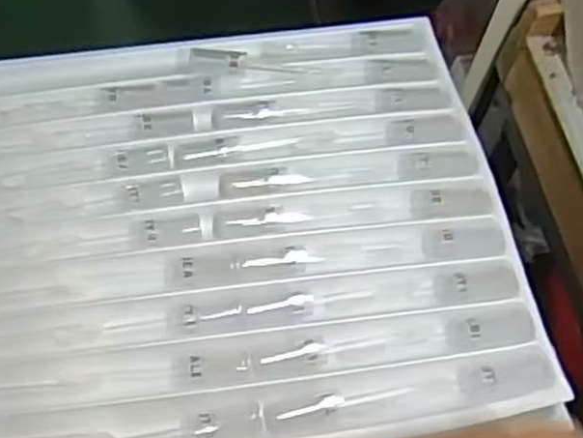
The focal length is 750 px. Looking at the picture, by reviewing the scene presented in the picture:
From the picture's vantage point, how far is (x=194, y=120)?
0.518 metres

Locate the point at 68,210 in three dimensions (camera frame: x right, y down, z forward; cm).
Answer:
(-14.3, -0.5, 46.4)

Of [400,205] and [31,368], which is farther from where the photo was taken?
[400,205]

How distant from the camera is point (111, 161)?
0.488m

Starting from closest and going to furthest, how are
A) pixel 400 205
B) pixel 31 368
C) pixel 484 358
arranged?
1. pixel 31 368
2. pixel 484 358
3. pixel 400 205

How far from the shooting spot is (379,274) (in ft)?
1.547

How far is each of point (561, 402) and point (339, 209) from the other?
172 mm

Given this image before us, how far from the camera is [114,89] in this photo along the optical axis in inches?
20.67

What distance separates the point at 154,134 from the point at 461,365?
24.5 centimetres

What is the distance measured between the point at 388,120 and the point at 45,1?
1.305 m

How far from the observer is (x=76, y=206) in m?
0.466

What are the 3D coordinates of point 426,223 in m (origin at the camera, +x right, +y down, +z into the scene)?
(0.082, 0.005, 0.493)

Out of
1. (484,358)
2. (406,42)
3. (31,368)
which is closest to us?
(31,368)

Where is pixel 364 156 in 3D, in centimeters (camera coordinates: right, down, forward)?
(4.5, -3.9, 51.5)

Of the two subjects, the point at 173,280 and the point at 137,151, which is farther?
the point at 137,151

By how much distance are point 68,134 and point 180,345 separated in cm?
17.5

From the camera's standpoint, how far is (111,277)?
17.38 inches

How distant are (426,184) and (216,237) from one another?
0.468ft

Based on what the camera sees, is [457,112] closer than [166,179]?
No

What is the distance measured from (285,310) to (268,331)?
1.7 centimetres

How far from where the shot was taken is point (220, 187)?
484 mm

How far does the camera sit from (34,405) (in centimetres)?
39.7

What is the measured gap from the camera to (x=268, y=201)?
477mm
